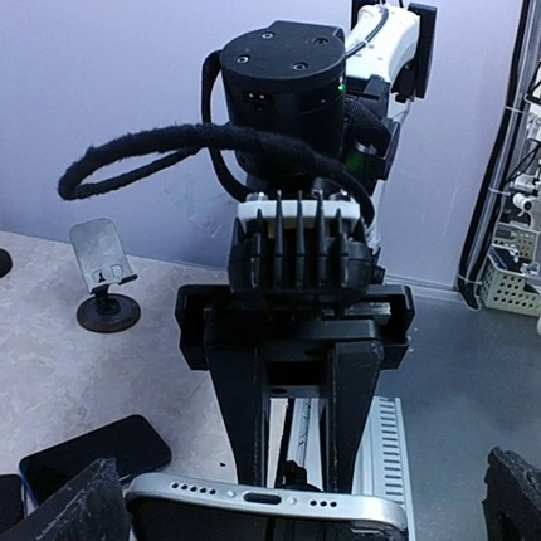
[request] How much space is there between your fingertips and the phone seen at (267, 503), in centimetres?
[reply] 1.0 centimetres
